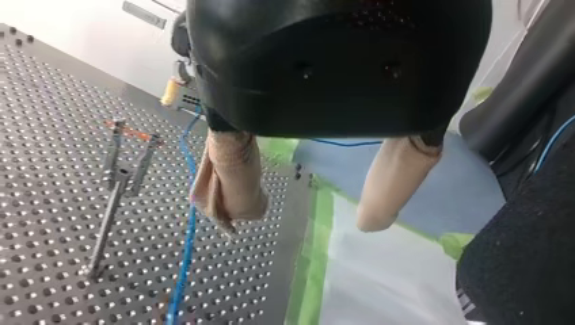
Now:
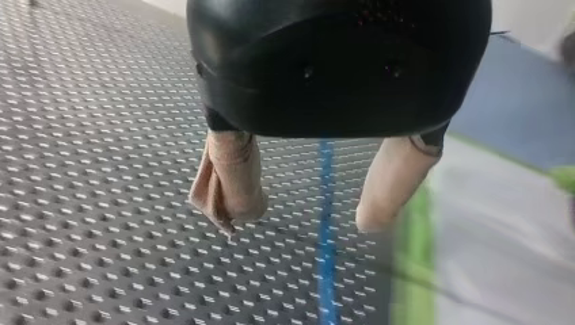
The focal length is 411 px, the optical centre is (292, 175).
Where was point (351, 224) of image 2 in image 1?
[245, 293]
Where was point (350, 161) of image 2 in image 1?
[254, 227]
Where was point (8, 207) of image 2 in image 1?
out of view
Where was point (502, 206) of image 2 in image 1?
[392, 272]
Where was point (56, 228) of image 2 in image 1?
out of view
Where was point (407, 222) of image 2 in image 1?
[300, 290]
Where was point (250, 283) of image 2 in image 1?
out of view
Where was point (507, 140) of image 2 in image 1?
[406, 207]
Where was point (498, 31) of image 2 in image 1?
hidden
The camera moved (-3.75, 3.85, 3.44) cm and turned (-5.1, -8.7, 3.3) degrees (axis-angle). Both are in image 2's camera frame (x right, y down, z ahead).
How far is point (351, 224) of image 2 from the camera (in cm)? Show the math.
Match in image 1: (245, 293)
Lens distortion: small
With the camera's turn undone = (245, 293) rotated by (5.1, 8.7, -3.3) degrees = (314, 254)
Parallax in x = 314 - 351 = -37 px
Pixels from centre = 314 - 292 = 22 px
Depth = (focal length × move right - pixels from centre × move ahead) / parallax = (411 × (-3.75) - 22 × 3.44) / (-37) = (-1541.25 - 75.68) / (-37) = -1616.93 / (-37) = 43.7 cm
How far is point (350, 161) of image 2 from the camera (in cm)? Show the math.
Match in image 1: (254, 227)
Lens distortion: small
With the camera's turn undone = (254, 227) rotated by (5.1, 8.7, -3.3) degrees = (319, 190)
Parallax in x = 319 - 350 = -31 px
Pixels from centre = 319 - 292 = 27 px
Depth = (focal length × move right - pixels from centre × move ahead) / parallax = (411 × (-3.75) - 27 × 3.44) / (-31) = (-1541.25 - 92.88) / (-31) = -1634.13 / (-31) = 52.7 cm
